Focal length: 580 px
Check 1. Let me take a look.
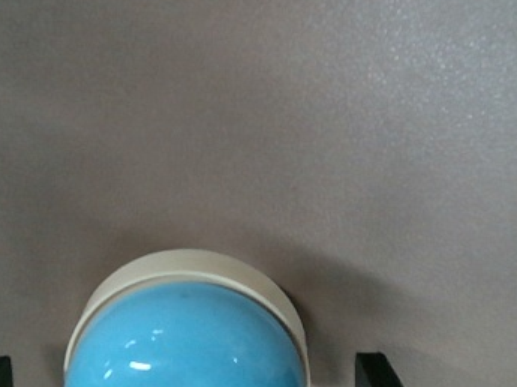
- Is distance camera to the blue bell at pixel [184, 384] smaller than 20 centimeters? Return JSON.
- {"answer": true}
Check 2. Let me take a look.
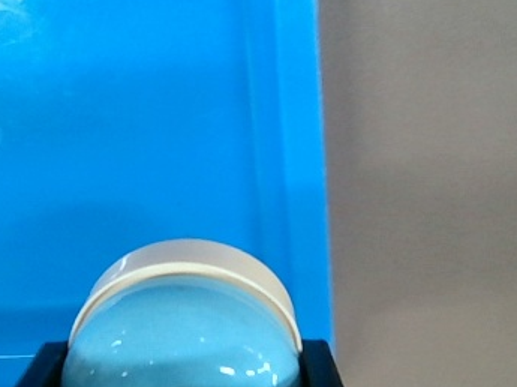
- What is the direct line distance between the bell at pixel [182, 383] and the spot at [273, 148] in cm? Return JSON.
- {"answer_cm": 11.2}
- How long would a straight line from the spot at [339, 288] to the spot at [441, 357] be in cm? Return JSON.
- {"answer_cm": 5.8}
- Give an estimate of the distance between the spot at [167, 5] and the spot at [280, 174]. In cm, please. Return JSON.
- {"answer_cm": 7.8}
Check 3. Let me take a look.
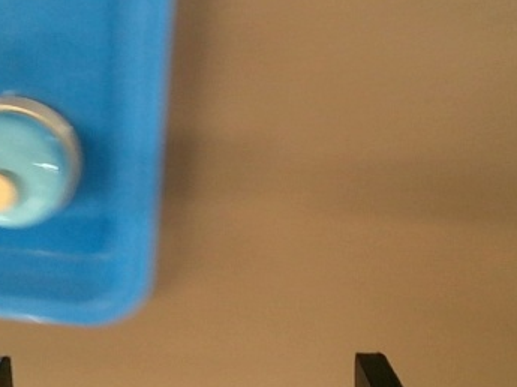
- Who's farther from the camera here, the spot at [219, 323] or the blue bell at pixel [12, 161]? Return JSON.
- {"answer": "spot at [219, 323]"}
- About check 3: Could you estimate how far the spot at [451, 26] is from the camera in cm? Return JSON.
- {"answer_cm": 27.7}
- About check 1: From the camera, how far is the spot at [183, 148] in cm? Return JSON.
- {"answer_cm": 14.4}
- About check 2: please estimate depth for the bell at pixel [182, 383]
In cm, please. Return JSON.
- {"answer_cm": 12.0}
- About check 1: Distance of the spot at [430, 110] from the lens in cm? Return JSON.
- {"answer_cm": 14.2}
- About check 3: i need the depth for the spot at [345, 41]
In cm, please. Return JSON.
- {"answer_cm": 27.8}
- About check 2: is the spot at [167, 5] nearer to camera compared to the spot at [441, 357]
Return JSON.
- {"answer": true}
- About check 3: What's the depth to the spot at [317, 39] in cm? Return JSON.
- {"answer_cm": 27.7}
